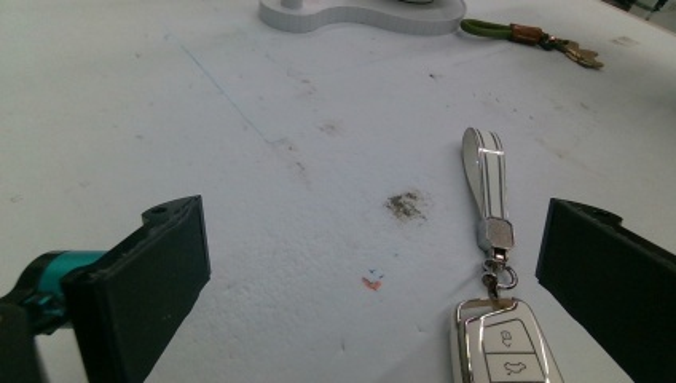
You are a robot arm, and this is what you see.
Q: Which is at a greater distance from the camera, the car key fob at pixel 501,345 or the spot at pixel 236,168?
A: spot at pixel 236,168
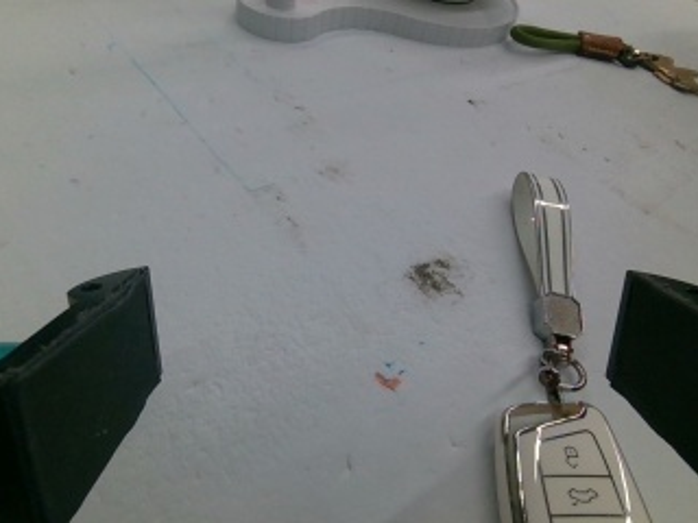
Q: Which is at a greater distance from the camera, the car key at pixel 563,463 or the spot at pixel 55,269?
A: spot at pixel 55,269
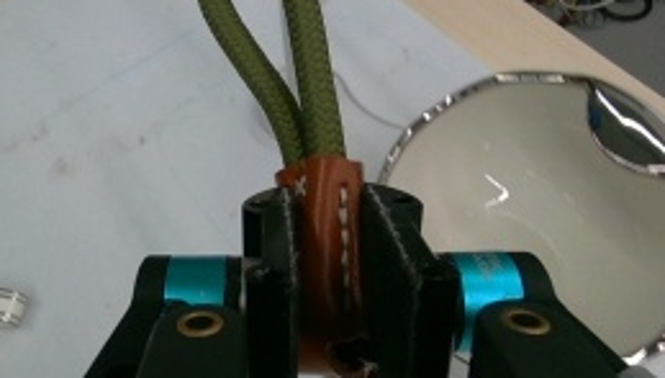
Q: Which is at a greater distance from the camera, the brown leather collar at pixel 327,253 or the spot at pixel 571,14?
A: spot at pixel 571,14
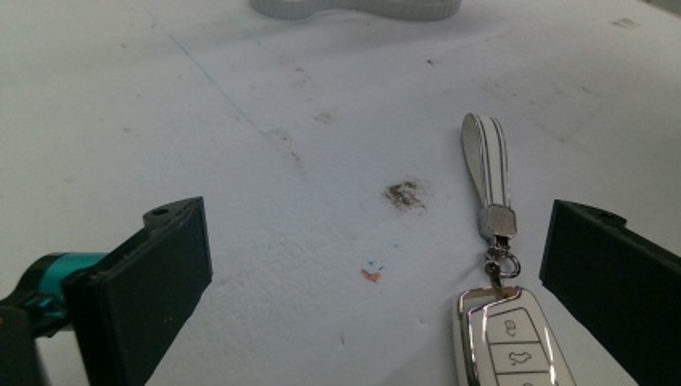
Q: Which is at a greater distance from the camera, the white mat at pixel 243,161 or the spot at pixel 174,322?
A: white mat at pixel 243,161
